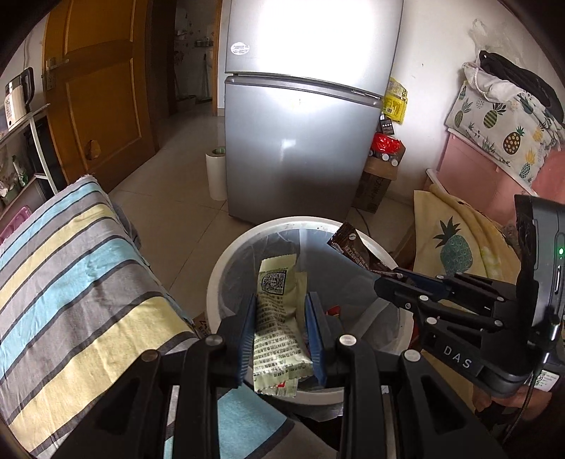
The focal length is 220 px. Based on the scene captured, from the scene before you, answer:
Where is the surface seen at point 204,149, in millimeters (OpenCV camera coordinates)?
(-569, -715, 1488)

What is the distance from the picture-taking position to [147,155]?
131.5cm

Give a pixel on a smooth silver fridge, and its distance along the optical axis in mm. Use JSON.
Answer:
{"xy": [300, 141], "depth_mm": 613}

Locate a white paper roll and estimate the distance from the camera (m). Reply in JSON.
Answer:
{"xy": [216, 175], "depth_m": 0.947}

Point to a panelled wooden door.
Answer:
(102, 102)

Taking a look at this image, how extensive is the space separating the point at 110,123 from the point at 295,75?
1165 mm

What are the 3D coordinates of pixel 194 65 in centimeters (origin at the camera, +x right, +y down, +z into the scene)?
(-129.6, -272.0, 230.9)

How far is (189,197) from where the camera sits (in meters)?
1.062

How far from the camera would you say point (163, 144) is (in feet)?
5.109

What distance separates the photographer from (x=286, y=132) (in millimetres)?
601

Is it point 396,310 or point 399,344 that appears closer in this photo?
point 399,344

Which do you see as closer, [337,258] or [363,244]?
[363,244]

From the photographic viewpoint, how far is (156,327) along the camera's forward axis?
14.4cm

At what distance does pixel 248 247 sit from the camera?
0.281 m

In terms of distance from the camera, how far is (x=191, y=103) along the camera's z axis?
97.76 inches

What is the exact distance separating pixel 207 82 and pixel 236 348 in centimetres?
391.2

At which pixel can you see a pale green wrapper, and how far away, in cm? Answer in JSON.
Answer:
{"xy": [279, 314], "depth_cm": 11.4}

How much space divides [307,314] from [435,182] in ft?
3.781

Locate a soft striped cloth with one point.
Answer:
(71, 282)

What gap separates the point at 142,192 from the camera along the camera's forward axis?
1074 mm

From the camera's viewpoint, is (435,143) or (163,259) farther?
(435,143)

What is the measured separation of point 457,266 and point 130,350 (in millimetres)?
566
